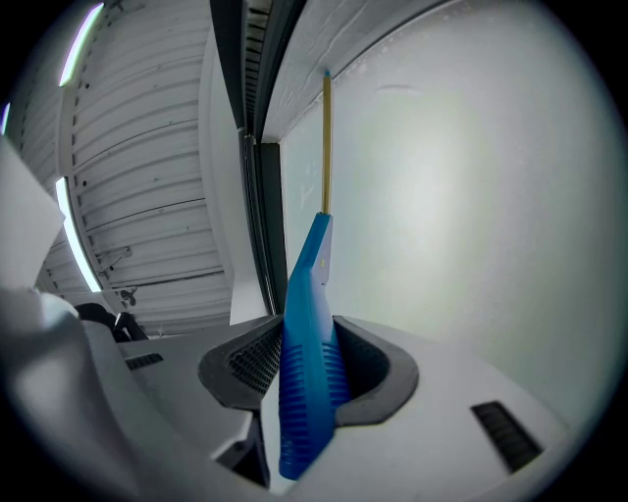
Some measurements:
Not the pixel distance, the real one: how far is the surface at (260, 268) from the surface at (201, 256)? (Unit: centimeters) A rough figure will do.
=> Roughly 133 centimeters.
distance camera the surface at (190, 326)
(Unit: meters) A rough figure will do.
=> Maybe 1.60 meters.
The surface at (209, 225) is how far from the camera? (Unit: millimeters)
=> Roughly 1245 millimeters.
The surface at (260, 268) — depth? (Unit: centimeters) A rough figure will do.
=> The surface at (260, 268) sits about 45 centimeters away.
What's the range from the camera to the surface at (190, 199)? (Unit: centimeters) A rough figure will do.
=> Its depth is about 107 centimeters.
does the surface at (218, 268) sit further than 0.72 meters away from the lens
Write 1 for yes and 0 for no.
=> 1
